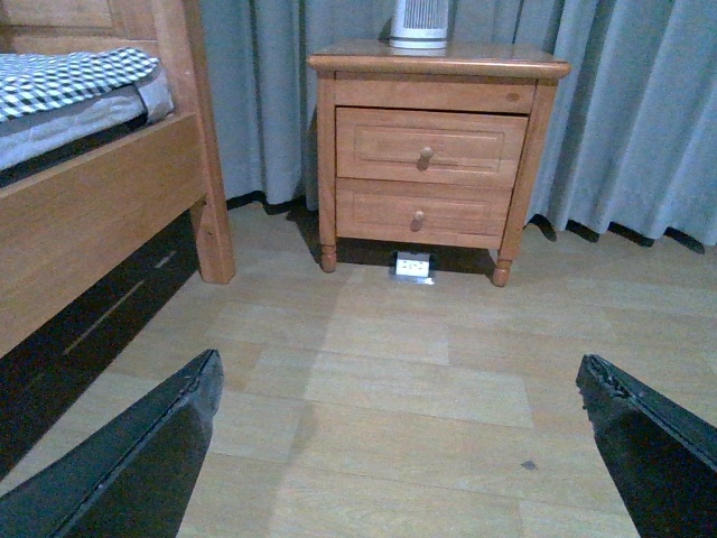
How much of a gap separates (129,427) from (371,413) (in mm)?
689

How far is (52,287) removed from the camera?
53.9 centimetres

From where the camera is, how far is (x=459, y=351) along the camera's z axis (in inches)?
33.95

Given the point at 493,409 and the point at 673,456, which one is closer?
the point at 673,456

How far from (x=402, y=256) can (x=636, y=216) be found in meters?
0.644

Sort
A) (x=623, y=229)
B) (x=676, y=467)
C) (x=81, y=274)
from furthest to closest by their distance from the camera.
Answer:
1. (x=623, y=229)
2. (x=81, y=274)
3. (x=676, y=467)

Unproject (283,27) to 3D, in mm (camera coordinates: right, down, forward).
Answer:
(-169, -567, 1015)

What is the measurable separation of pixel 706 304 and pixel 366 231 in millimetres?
786

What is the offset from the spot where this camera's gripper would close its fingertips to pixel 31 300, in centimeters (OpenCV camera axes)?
(-38.7, 0.8, 41.1)

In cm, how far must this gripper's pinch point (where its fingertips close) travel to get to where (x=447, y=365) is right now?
75.7

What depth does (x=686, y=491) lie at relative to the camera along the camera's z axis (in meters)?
0.073

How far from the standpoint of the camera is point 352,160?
36.27 inches

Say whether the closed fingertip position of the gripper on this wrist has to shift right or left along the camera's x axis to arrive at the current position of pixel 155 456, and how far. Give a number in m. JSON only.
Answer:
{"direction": "left", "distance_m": 0.042}

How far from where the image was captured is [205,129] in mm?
844

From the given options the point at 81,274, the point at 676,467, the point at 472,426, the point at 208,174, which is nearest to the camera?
the point at 676,467

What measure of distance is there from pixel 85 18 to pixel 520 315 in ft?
3.241

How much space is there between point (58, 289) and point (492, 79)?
2.520ft

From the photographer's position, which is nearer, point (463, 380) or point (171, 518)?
point (171, 518)

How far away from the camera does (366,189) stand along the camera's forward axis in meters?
0.949

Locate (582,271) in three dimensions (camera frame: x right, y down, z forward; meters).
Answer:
(0.561, -0.009, 1.116)

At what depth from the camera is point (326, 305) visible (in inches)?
38.92

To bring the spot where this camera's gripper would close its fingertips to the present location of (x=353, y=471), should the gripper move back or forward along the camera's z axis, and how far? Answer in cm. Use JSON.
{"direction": "forward", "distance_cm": 53.7}

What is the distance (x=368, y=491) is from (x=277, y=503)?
0.123 metres

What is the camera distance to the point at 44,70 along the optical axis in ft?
2.017

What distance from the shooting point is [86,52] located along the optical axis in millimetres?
780

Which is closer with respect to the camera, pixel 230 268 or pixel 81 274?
pixel 81 274

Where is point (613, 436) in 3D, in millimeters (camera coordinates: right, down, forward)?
(51, 32, 88)
